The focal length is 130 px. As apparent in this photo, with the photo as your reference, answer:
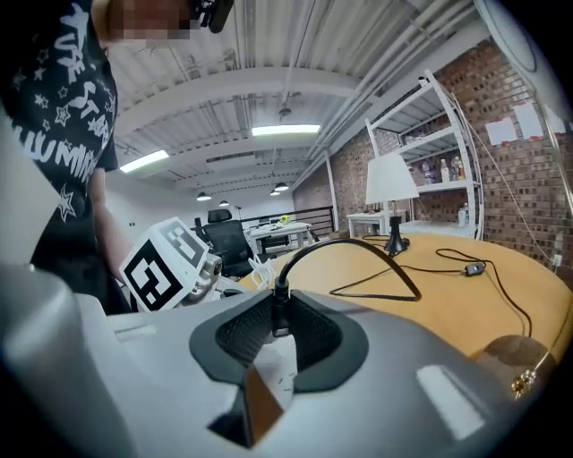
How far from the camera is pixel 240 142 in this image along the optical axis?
8.472ft

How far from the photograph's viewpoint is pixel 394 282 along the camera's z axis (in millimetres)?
257

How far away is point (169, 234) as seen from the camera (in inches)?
4.30

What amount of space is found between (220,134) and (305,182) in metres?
3.097

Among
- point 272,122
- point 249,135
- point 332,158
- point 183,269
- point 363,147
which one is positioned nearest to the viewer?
point 183,269

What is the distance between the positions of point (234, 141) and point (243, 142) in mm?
217

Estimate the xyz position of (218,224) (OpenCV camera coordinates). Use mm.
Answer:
(-824, -8, 1565)

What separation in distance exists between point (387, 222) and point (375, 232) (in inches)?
35.15

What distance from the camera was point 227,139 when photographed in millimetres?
2517

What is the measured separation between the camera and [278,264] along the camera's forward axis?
1.707 ft

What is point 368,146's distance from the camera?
6.145ft

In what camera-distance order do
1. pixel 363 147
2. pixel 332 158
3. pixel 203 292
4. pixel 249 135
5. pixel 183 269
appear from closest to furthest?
pixel 183 269
pixel 203 292
pixel 363 147
pixel 249 135
pixel 332 158

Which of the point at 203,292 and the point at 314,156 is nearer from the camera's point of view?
the point at 203,292

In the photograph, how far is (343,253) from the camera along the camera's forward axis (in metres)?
0.522

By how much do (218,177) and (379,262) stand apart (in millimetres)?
4565

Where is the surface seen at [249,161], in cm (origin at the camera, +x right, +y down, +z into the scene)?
(-93.8, -164.1, 323.8)

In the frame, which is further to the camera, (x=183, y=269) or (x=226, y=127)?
(x=226, y=127)

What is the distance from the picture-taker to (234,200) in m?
4.315

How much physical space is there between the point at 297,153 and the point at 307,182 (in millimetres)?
1247

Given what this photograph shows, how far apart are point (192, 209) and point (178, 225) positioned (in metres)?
4.960

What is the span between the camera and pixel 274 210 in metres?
4.512

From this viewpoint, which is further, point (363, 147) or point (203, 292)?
point (363, 147)

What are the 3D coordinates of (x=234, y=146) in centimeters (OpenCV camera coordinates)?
(-112.1, -171.4, 259.1)
